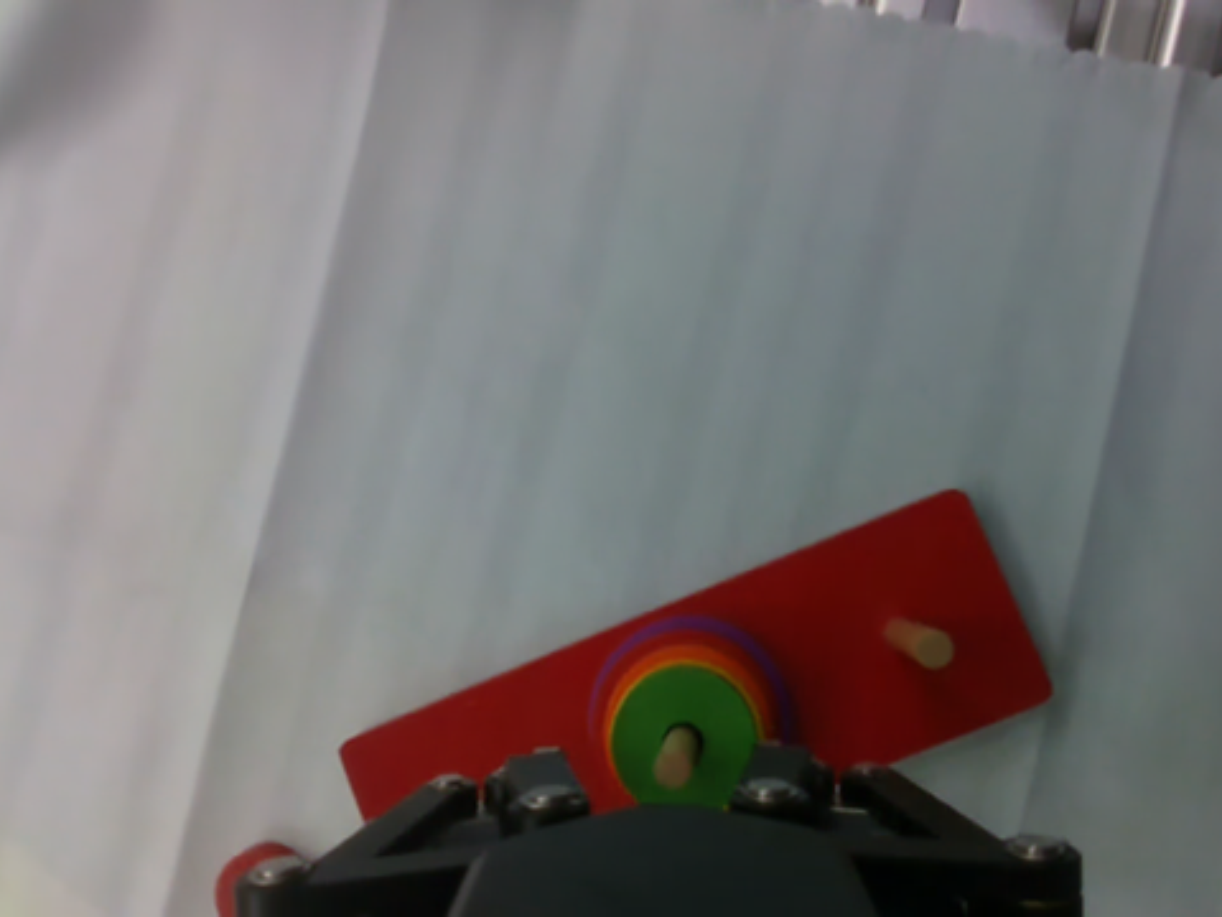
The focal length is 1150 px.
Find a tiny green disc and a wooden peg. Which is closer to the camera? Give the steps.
Tiny green disc: pixel (681, 696), depth ~ 26.7 cm
Wooden peg: pixel (917, 640), depth ~ 24.1 cm
Compare the depths: 24.1 < 26.7
Answer: wooden peg
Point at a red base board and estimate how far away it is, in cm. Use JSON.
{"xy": [907, 569], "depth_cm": 29.9}
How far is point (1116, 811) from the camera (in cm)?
30.2
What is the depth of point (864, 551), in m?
0.300
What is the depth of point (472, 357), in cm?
32.2
